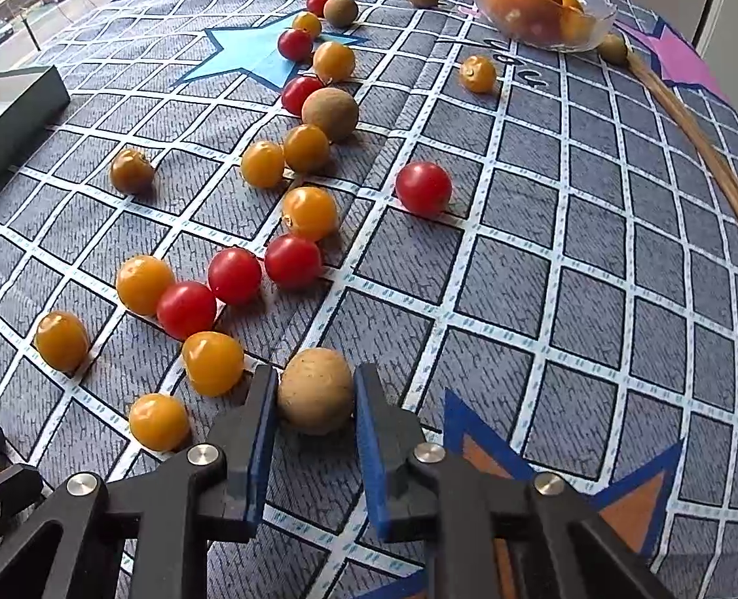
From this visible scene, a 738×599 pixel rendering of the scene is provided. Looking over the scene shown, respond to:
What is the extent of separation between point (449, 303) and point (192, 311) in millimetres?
91

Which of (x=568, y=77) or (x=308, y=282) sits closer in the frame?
(x=308, y=282)

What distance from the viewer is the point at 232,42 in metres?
0.241

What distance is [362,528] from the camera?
0.359 ft

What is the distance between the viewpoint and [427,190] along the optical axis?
0.152m

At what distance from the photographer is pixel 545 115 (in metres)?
0.203

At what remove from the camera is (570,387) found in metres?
0.132

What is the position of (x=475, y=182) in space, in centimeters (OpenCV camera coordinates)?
(5.0, -5.2, 17.4)

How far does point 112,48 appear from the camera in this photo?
256mm

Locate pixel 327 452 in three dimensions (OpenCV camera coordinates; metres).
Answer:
(-0.012, 0.048, 0.120)

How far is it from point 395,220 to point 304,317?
56 millimetres

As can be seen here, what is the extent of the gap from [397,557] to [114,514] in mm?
83

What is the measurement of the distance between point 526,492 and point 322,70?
0.718ft

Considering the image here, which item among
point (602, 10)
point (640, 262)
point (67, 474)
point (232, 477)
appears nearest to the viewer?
point (232, 477)

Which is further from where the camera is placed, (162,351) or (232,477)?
(162,351)

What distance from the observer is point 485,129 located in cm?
19.3

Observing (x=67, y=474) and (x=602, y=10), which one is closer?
(x=67, y=474)

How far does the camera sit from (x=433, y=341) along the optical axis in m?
0.140

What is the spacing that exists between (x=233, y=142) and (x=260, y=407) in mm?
144

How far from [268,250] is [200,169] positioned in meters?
0.076

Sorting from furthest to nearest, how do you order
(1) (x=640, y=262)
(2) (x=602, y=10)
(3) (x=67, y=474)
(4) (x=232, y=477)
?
1. (2) (x=602, y=10)
2. (1) (x=640, y=262)
3. (3) (x=67, y=474)
4. (4) (x=232, y=477)

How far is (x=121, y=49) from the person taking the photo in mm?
249

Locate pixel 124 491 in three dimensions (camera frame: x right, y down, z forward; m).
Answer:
(-0.048, 0.040, 0.064)
